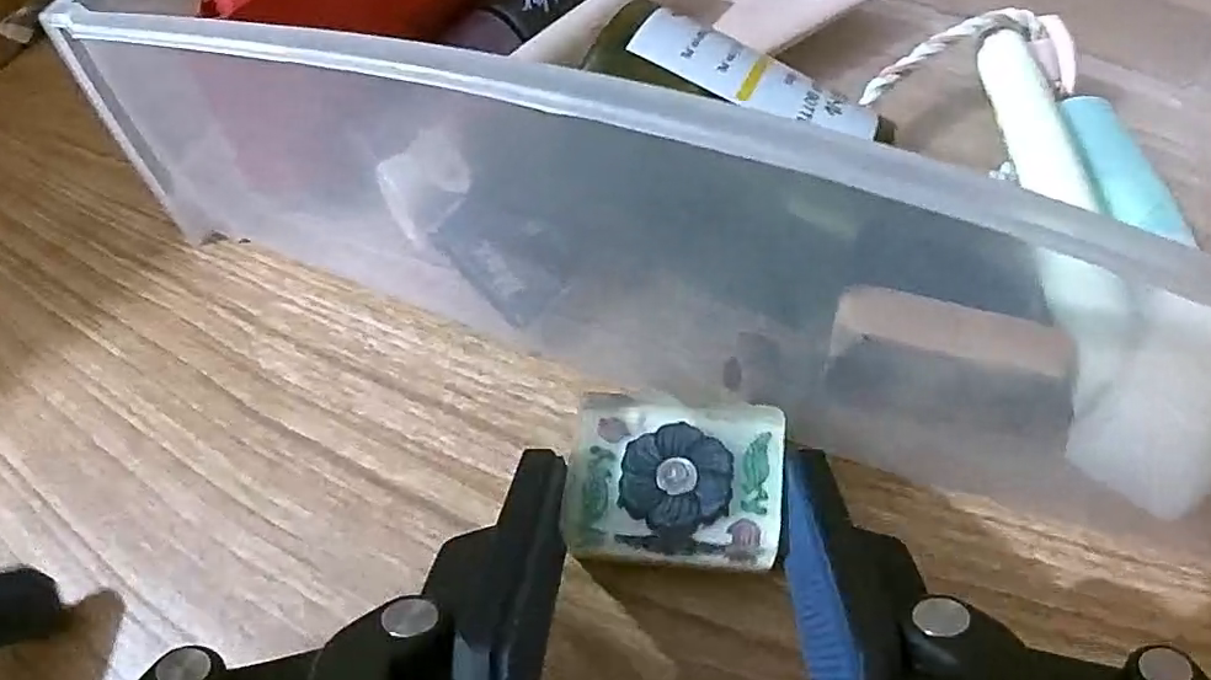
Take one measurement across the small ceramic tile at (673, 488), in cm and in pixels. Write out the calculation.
Physical size ≈ 2.6 cm
Edges: (668, 564), (680, 405)
Size in the image = √((680 − 668)² + (564 − 405)²) = 159 px
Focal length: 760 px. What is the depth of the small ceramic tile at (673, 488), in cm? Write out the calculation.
Distance from the camera = focal length × physical size / size in the image = 760 × 2.6 / 159 = 12.4 cm
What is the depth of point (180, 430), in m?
0.14
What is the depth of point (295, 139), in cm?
11.6
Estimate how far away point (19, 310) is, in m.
0.17
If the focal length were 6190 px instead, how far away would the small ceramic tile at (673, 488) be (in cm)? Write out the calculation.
Distance from the camera = focal length × physical size / size in the image = 6190 × 2.6 / 159 = 101.2 cm
